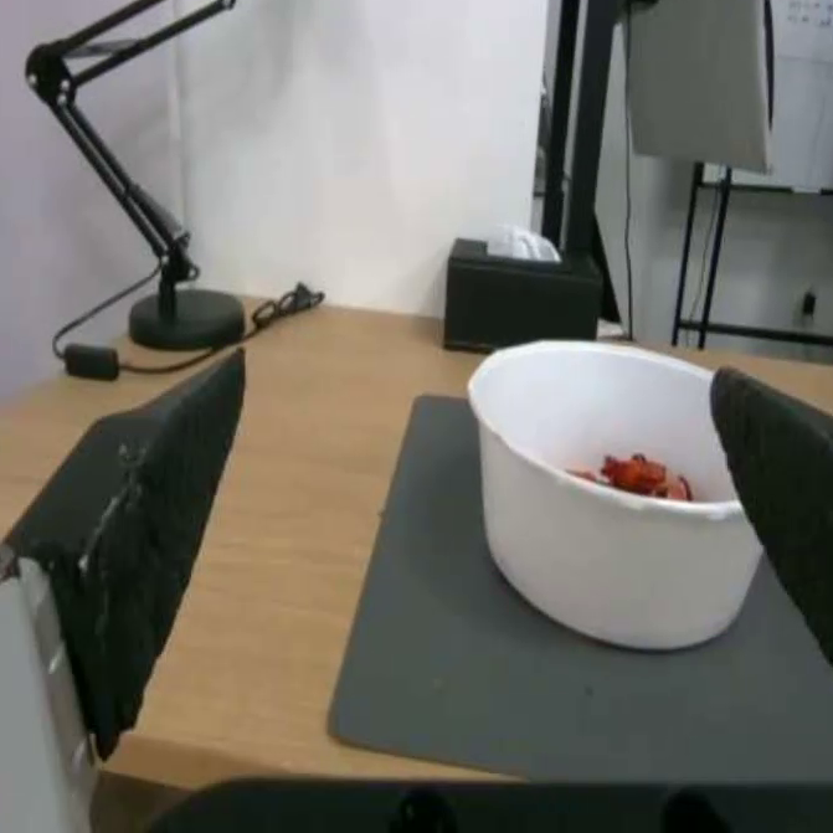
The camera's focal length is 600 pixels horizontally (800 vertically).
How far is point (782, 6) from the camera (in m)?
2.469
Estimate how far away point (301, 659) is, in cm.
36.3
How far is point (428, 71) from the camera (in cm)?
83.7
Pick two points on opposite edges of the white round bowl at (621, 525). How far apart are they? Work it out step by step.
Actual span: about 21.9 cm
Opposite edges: (599, 344), (637, 647)
Apparent span = sqrt((637 - 599)^2 + (647 - 344)^2) = 305 px
